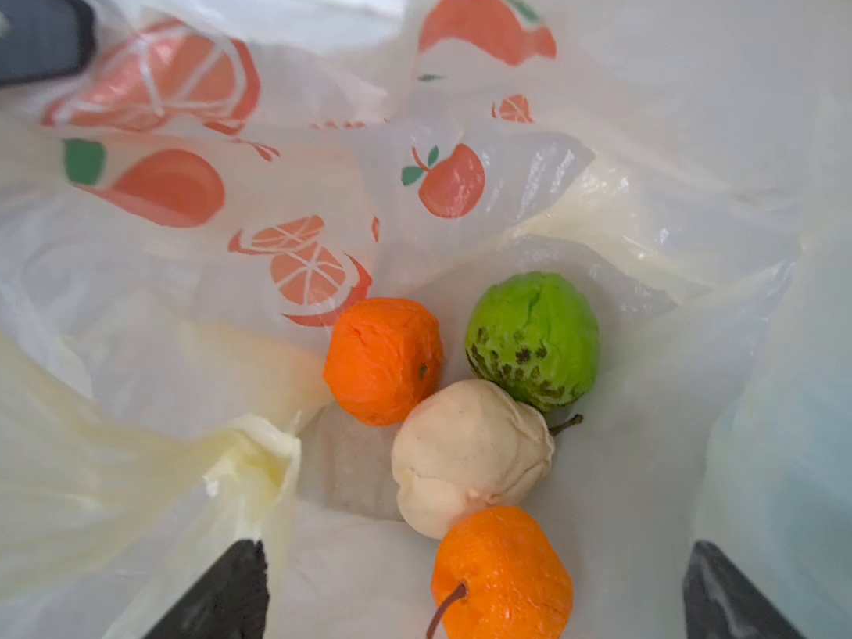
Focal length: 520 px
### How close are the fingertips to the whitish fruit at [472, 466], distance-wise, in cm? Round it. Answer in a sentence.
The Euclidean distance from the gripper fingertips to the whitish fruit at [472, 466] is 15cm.

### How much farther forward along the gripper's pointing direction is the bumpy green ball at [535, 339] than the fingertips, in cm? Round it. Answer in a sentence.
The approach-axis offset between the TCP and the bumpy green ball at [535, 339] is 16cm.

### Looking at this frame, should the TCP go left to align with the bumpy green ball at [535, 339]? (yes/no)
no

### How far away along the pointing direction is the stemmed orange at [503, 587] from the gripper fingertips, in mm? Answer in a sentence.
Only counting the approach direction, the stemmed orange at [503, 587] is forward of the fingertip plane by 72mm.

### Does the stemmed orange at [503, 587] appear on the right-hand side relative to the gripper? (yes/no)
yes

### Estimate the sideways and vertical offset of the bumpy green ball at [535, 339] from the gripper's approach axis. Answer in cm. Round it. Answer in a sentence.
The in-plane displacement from the gripper axis to the bumpy green ball at [535, 339] amounts to 3cm to the right and 6cm down.

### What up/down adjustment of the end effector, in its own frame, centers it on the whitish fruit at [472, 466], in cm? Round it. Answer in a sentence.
The up/down move of the end effector in its own frame that lines it up with the whitish fruit at [472, 466] is 10cm down.

